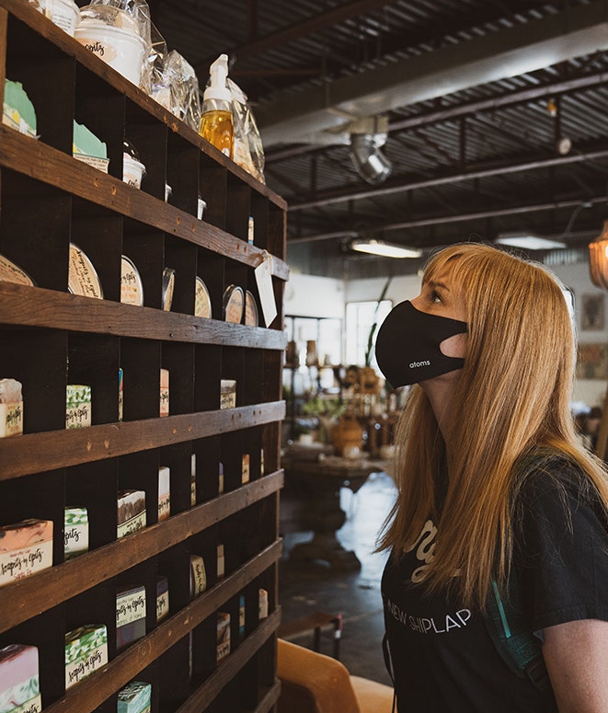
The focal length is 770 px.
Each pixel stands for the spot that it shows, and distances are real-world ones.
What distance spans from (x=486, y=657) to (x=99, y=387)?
0.75 meters

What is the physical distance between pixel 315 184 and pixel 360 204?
3.04 metres

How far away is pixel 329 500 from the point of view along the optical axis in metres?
6.39

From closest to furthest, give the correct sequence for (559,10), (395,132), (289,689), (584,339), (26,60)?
(26,60)
(289,689)
(559,10)
(395,132)
(584,339)

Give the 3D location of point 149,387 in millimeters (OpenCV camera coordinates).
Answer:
(-261, 53, 1306)

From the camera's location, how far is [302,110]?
580cm

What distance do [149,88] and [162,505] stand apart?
74 centimetres

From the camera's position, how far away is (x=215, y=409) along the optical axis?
1.59 metres

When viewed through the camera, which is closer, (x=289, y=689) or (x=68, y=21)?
(x=68, y=21)

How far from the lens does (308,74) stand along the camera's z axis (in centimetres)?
554

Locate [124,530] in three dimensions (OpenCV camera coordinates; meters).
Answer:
(-0.28, 0.27, 1.22)

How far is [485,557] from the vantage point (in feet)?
3.96

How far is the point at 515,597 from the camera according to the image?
120cm

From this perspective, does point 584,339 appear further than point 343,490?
Yes

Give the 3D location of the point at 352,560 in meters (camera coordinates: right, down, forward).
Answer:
(0.39, 1.62, 6.08)

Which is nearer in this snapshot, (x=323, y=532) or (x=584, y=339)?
(x=323, y=532)

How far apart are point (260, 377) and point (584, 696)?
1086 millimetres

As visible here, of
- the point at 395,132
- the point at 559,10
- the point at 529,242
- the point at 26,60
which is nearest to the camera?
the point at 26,60

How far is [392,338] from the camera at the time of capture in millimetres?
1428

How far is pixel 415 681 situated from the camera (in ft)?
4.44

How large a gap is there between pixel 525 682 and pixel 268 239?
1269 mm

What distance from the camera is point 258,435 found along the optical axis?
1.99 meters

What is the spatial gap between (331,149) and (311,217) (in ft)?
14.7
